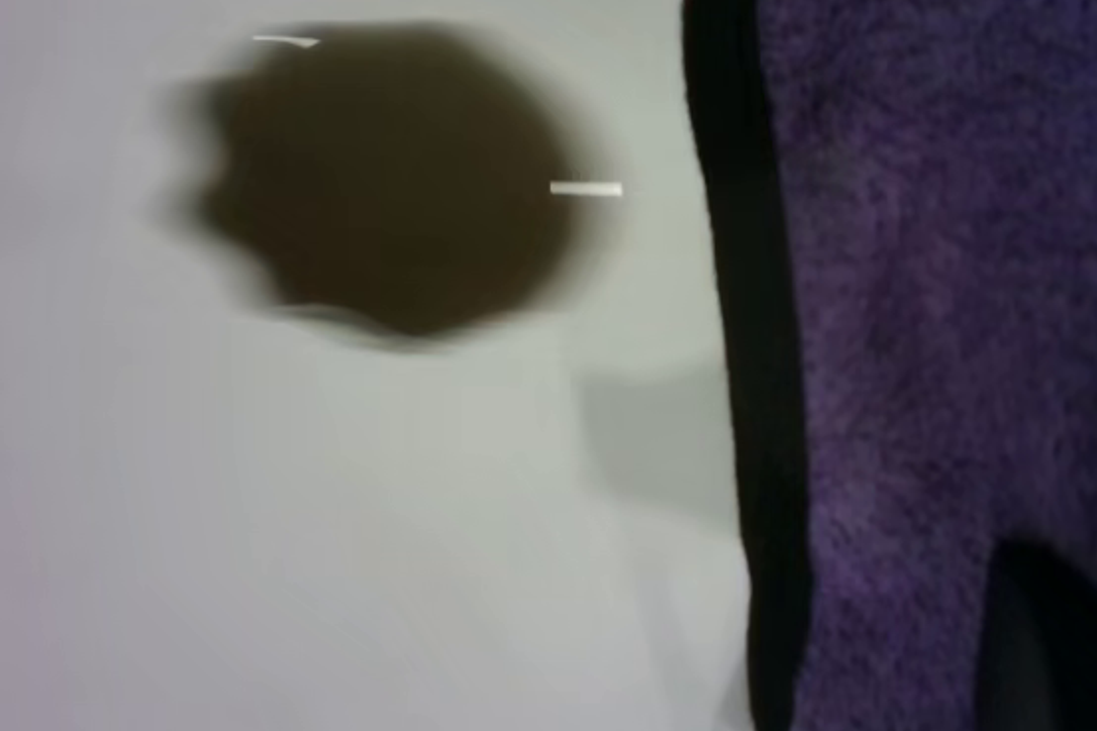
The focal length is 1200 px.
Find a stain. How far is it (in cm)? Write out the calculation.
Pixel: (387, 183)
Endpoints: (200, 182), (549, 182)
Size in the image = 549 - 200 = 349 px
True size ≈ 6.3 cm
Distance from the camera = focal length · true size / size in the image = 1200 · 6.3 / 349 = 21.7 cm
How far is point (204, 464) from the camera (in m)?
0.229
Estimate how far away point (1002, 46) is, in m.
0.105
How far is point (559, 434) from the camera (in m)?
0.220
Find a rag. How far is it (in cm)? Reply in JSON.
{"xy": [991, 212], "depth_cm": 10.9}
